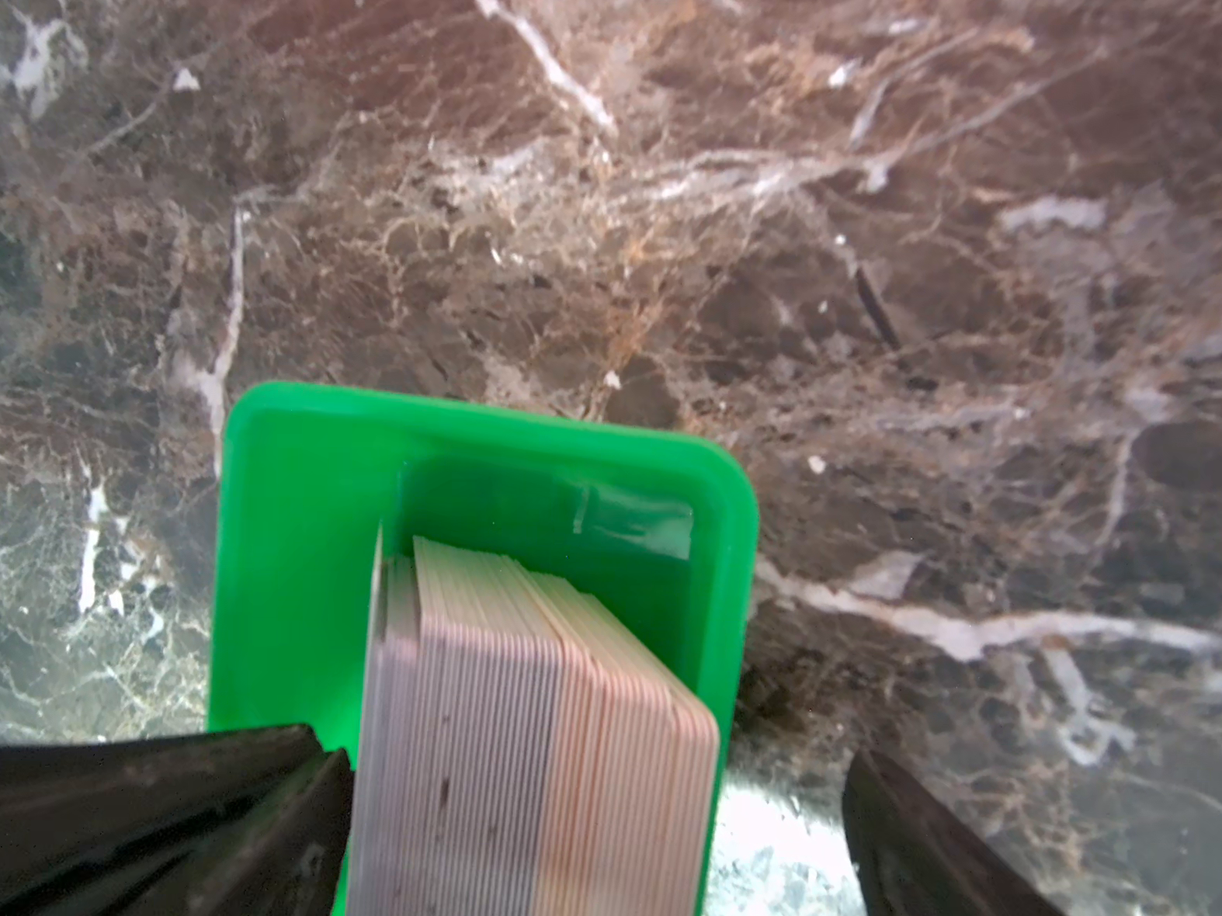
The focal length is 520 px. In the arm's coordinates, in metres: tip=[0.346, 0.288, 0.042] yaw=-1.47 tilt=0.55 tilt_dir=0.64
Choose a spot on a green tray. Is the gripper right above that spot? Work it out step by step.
Green tray: at (624, 509)
Going straight down, the gripper lands at: (590, 782)
Offset right in the image ≈ 0.001 m
Offset up in the image ≈ 0.045 m
Image right, in the arm's axes = (cos(yaw), sin(yaw)) = (cos(-1.47), sin(-1.47)) = (0.101, -0.995)
Image up, in the arm's axes = (-sin(yaw), cos(yaw)) = (0.995, 0.101)
Move = offset right × image right + offset up × image up = 0.001 × (0.101, -0.995) + 0.045 × (0.995, 0.101) = (0.045, 0.004) m
New position = tip + move = (0.346, 0.288) + (0.045, 0.004) = (0.391, 0.292) m
Length of the move = √(0.045² + 0.004²) = 0.045 m
Lined up (within 0.02 m)? 0.045 ≥ 0.02, so no
